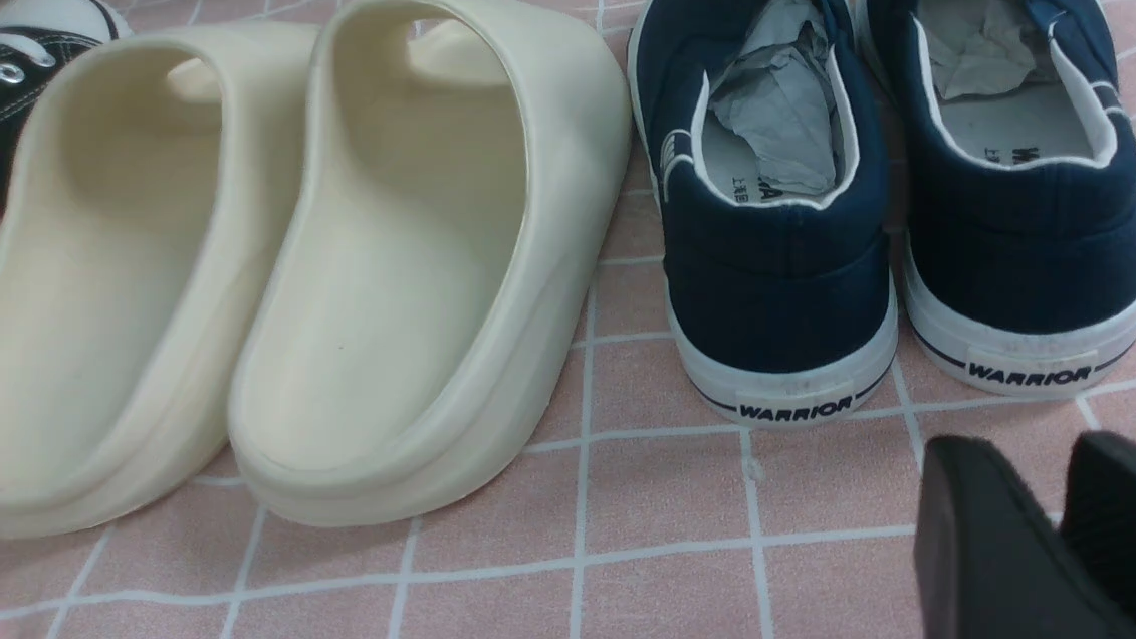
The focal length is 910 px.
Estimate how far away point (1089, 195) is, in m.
0.224
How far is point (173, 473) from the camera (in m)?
0.291
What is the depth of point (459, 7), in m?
0.310
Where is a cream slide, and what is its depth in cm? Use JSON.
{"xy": [158, 163], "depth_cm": 38.6}
